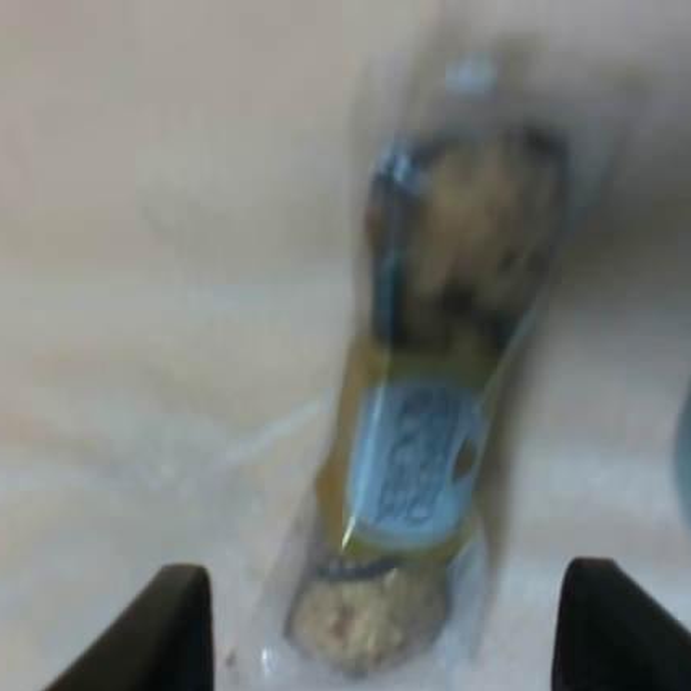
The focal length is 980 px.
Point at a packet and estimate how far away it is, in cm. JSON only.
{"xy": [494, 144], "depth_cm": 19.9}
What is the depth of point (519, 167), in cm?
20.0
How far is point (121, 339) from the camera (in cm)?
21.4
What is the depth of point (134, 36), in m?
0.194
